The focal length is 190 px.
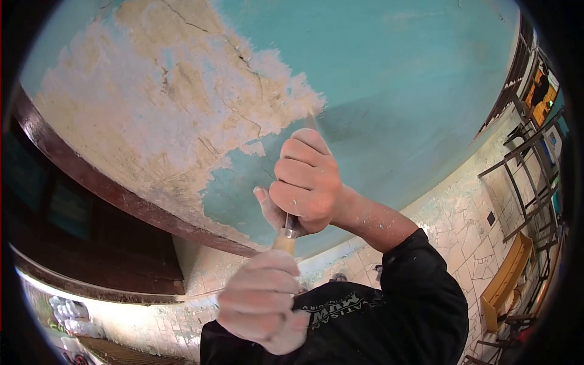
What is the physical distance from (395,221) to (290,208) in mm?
204

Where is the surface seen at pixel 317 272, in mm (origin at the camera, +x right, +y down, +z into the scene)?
(208, 661, 1205)

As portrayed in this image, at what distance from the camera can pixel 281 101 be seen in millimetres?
171

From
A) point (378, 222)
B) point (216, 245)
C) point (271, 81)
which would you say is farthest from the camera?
point (216, 245)

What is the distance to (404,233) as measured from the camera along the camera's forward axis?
0.257m

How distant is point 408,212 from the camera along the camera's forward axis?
1199 millimetres

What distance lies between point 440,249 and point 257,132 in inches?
65.17

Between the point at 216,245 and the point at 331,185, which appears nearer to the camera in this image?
the point at 331,185

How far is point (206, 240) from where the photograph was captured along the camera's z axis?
36.5 cm

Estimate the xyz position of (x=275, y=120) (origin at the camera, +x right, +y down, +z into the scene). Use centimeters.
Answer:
(-1.3, -6.1, 18.8)

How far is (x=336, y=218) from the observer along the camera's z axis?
0.682 ft

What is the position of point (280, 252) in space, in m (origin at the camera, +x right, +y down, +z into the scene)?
(-0.006, 0.058, 0.141)

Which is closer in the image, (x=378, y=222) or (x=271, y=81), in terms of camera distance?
(x=271, y=81)

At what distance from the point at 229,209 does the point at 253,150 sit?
13.2 centimetres

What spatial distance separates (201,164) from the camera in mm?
190

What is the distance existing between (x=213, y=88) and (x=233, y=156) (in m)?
0.089

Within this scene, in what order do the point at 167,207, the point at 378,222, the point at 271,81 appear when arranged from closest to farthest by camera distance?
the point at 271,81 → the point at 167,207 → the point at 378,222

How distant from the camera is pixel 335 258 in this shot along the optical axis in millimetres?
1229

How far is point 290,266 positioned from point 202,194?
16.0 cm

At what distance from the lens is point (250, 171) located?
23.8 cm

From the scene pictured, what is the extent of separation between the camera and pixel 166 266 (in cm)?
106.8

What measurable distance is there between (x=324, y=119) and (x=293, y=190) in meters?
0.104

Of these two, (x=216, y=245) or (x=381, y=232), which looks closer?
(x=381, y=232)
